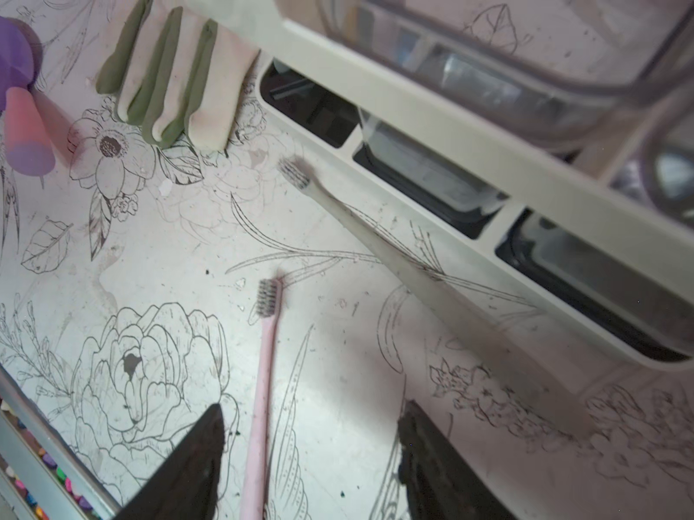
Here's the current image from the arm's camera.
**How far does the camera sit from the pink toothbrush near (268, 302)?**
roughly 15.9cm

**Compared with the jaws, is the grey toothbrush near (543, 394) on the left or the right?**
right

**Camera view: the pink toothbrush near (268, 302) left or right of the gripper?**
left

